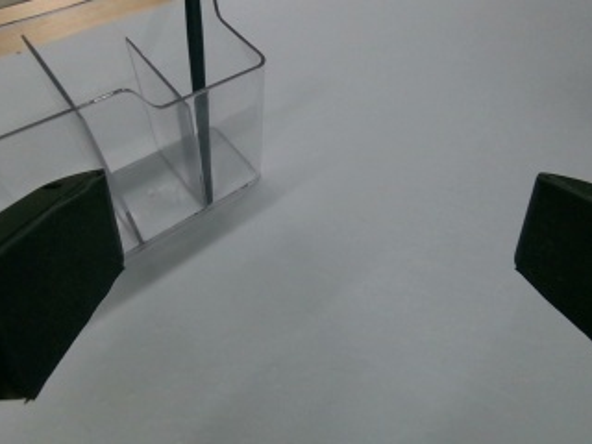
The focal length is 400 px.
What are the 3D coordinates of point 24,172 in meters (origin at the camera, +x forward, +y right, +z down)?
(0.142, -0.096, -0.017)

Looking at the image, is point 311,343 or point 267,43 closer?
point 311,343

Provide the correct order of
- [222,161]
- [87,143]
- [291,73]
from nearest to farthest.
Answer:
1. [87,143]
2. [222,161]
3. [291,73]

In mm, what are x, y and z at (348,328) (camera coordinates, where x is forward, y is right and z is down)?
(208, 27, 55)

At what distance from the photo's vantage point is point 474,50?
0.35 m

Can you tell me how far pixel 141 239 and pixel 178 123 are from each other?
0.256 ft

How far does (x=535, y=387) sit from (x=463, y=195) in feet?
0.39

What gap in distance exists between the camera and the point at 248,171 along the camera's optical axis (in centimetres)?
23.8

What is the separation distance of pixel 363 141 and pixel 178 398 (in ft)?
0.65

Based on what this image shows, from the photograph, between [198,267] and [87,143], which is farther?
[198,267]

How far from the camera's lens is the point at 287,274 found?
0.22m

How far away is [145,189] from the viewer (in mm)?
189

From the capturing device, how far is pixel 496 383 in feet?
0.65

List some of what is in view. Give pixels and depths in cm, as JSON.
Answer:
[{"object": "dark shaft", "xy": [200, 111], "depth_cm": 17.6}]

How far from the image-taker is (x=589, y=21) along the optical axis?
1.278ft

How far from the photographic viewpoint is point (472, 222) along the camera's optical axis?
0.25 m

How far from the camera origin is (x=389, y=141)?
28.3 cm

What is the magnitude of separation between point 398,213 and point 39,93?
20.0cm
